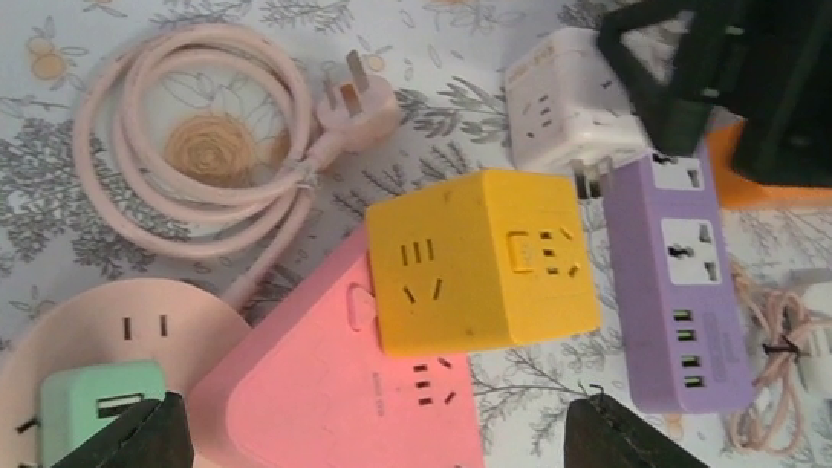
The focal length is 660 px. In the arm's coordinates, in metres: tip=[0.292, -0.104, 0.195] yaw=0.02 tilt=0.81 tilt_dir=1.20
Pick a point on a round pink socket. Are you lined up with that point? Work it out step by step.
Round pink socket: pixel (156, 320)
Going straight down, the gripper lands at: (231, 414)
Error right in the image ≈ -0.024 m
Error up in the image ≈ 0.030 m
Image right, in the arm's axes = (cos(yaw), sin(yaw)) = (cos(0.02), sin(0.02)) = (1.000, 0.020)
Image up, in the arm's axes = (-sin(yaw), cos(yaw)) = (-0.020, 1.000)
Move = error right × image right + error up × image up = -0.024 × (1.000, 0.020) + 0.030 × (-0.020, 1.000) = (-0.025, 0.030) m
New position = tip + move = (0.292, -0.104) + (-0.025, 0.030) = (0.267, -0.074) m
Distance to move = √((-0.025)² + 0.030²) = 0.039 m
Lined up (within 0.02 m)? 0.039 ≥ 0.02, so no
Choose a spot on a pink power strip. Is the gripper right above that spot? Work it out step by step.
Pink power strip: pixel (335, 422)
Going straight down, the gripper lands at: (231, 414)
Error right in the image ≈ 0.038 m
Error up in the image ≈ -0.004 m
Image right, in the arm's axes = (cos(yaw), sin(yaw)) = (cos(0.02), sin(0.02)) = (1.000, 0.020)
Image up, in the arm's axes = (-sin(yaw), cos(yaw)) = (-0.020, 1.000)
Move = error right × image right + error up × image up = 0.038 × (1.000, 0.020) + (-0.004) × (-0.020, 1.000) = (0.038, -0.003) m
New position = tip + move = (0.292, -0.104) + (0.038, -0.003) = (0.330, -0.107) m
Distance to move = √(0.038² + (-0.003)²) = 0.038 m
Lined up (within 0.02 m)? 0.038 ≥ 0.02, so no
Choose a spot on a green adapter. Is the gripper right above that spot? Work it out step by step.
Green adapter: pixel (87, 393)
Going straight down, the gripper lands at: (231, 414)
Error right in the image ≈ -0.043 m
Error up in the image ≈ 0.006 m
Image right, in the arm's axes = (cos(yaw), sin(yaw)) = (cos(0.02), sin(0.02)) = (1.000, 0.020)
Image up, in the arm's axes = (-sin(yaw), cos(yaw)) = (-0.020, 1.000)
Move = error right × image right + error up × image up = -0.043 × (1.000, 0.020) + 0.006 × (-0.020, 1.000) = (-0.043, 0.005) m
New position = tip + move = (0.292, -0.104) + (-0.043, 0.005) = (0.249, -0.099) m
Distance to move = √((-0.043)² + 0.005²) = 0.043 m
Lined up (within 0.02 m)? 0.043 ≥ 0.02, so no
